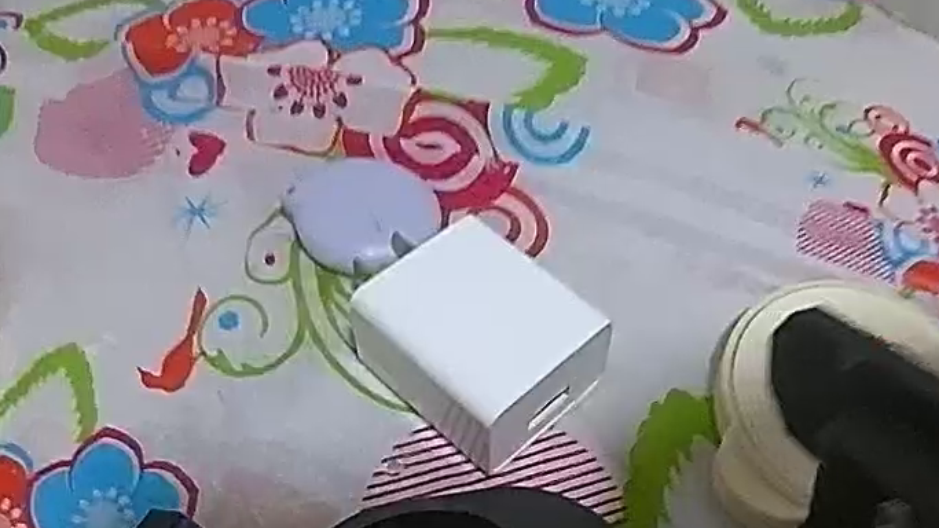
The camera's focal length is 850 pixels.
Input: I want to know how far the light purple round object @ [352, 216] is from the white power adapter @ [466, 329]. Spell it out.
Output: sixty millimetres
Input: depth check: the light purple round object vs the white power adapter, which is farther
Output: the light purple round object
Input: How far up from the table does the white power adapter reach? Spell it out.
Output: twenty-four millimetres
